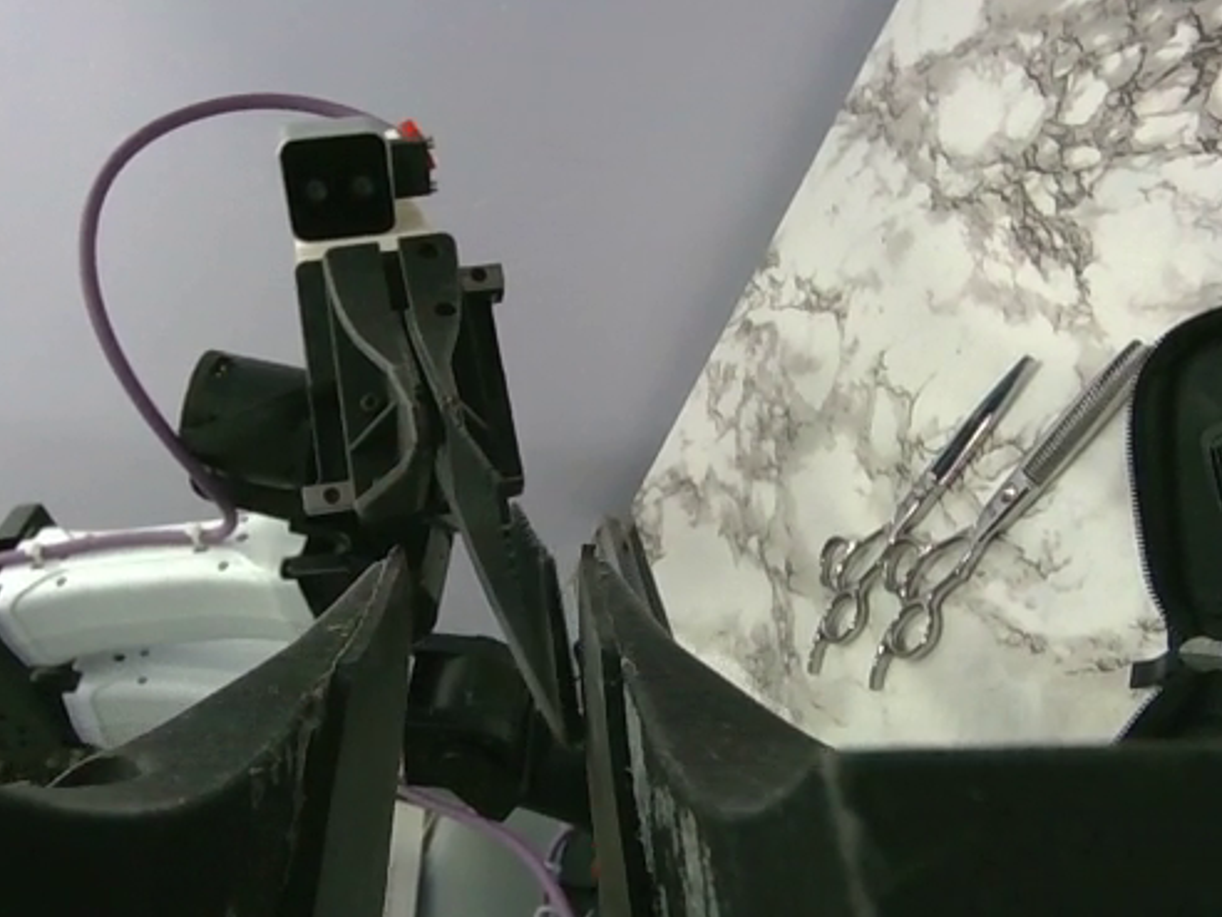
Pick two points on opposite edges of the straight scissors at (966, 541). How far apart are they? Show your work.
Real span ≈ 14.2 cm
Endpoints: (872, 664), (1092, 379)
Span in pixels = √((1092 − 872)² + (664 − 379)²) = 360 px
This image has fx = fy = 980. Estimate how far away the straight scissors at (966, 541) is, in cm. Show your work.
Distance = focal length × real span / span in pixels = 980 × 14.2 / 360 = 38.7 cm
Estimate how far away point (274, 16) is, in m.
0.69
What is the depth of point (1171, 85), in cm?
37.8
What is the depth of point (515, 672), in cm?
57.4
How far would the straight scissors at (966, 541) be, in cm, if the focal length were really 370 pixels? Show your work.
Distance = focal length × real span / span in pixels = 370 × 14.2 / 360 = 14.6 cm
